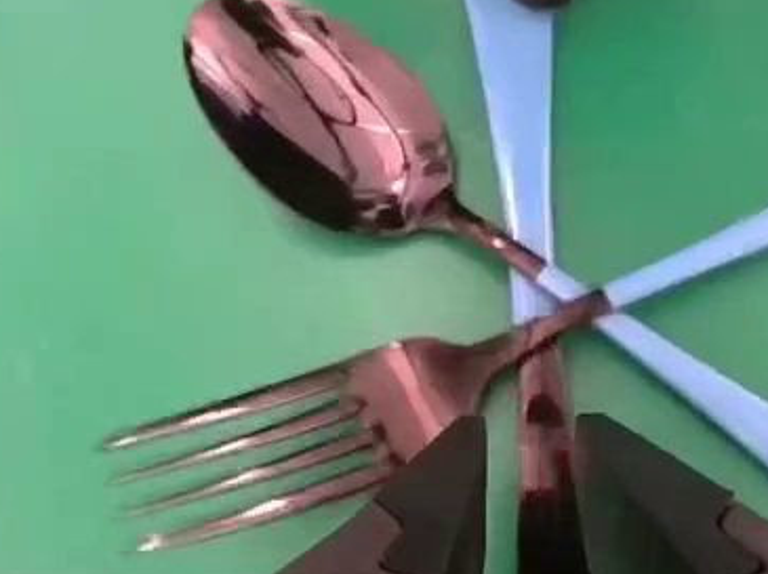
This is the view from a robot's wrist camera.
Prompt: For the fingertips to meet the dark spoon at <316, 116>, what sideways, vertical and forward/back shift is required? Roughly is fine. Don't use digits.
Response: four centimetres left, then five centimetres up, then five centimetres forward

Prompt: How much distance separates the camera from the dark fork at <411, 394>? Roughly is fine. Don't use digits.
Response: thirteen centimetres

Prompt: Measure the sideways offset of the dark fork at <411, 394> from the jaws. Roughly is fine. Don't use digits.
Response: two centimetres left

